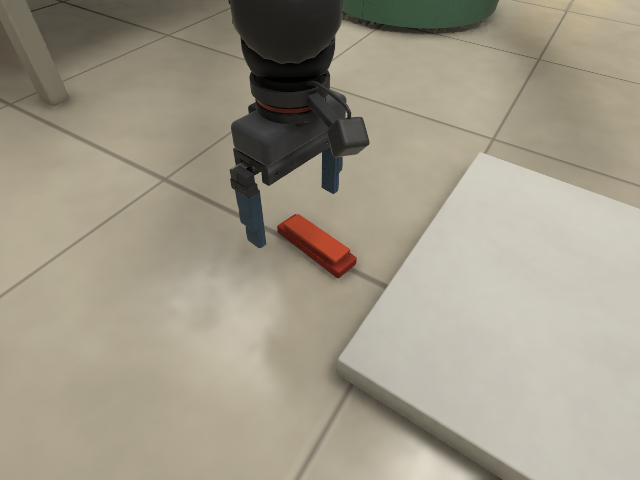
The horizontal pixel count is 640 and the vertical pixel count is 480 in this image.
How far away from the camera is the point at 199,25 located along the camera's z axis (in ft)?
3.61

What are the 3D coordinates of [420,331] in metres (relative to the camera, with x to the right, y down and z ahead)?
(0.110, 0.100, 0.447)

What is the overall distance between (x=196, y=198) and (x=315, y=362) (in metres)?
0.33

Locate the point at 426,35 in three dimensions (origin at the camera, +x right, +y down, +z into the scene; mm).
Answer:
(286, -550, 1100)

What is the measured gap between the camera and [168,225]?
1.945 feet

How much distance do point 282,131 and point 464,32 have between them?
1004 millimetres

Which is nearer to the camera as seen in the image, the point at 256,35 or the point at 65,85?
the point at 256,35

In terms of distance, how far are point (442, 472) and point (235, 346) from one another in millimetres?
247

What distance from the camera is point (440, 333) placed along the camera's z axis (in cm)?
44.6

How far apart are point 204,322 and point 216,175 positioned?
27.9cm

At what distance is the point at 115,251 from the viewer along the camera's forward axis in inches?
21.91

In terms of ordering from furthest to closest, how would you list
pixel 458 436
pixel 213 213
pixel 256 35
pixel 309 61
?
pixel 213 213
pixel 458 436
pixel 309 61
pixel 256 35

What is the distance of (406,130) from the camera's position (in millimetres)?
781

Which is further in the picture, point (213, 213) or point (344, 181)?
point (344, 181)

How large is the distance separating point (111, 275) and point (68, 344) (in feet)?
0.33

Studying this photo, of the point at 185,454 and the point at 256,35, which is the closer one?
the point at 256,35

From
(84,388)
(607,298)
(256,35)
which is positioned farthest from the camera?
(607,298)

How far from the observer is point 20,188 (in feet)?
2.09

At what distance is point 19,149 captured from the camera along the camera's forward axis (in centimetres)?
70.5

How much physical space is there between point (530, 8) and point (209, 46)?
99.2cm

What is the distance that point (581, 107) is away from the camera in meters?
0.86

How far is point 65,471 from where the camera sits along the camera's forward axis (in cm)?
37.7

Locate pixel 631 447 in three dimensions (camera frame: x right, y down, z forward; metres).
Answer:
(0.283, 0.189, 0.372)
